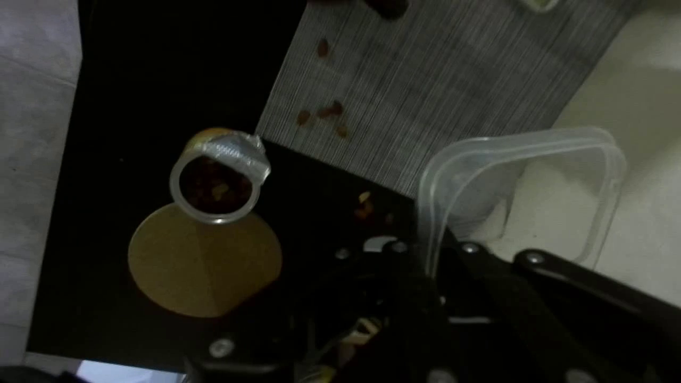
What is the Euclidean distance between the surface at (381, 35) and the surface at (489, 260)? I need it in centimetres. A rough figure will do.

About 34 centimetres apart.

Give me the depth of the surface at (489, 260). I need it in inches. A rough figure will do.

Somewhere near 5 inches.

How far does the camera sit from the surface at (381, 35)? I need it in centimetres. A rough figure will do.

Somewhere near 41 centimetres.

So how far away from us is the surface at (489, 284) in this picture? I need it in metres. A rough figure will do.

The camera is 0.10 metres from the surface at (489, 284).

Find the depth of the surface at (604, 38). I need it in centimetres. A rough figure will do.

Somewhere near 45 centimetres.

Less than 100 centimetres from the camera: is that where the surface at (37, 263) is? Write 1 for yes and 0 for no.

0

